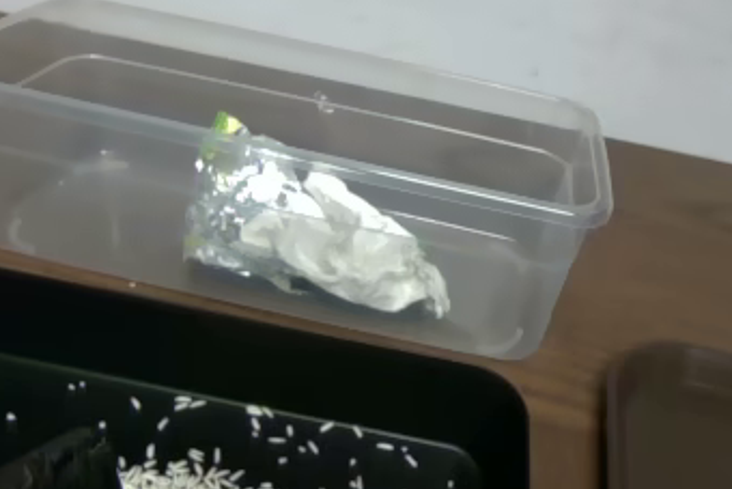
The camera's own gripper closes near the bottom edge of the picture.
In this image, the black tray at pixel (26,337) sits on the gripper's left.
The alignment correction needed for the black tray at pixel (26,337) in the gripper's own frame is 6.9 inches left and 4.0 inches down.
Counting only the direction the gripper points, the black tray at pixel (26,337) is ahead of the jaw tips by 6.8 inches.
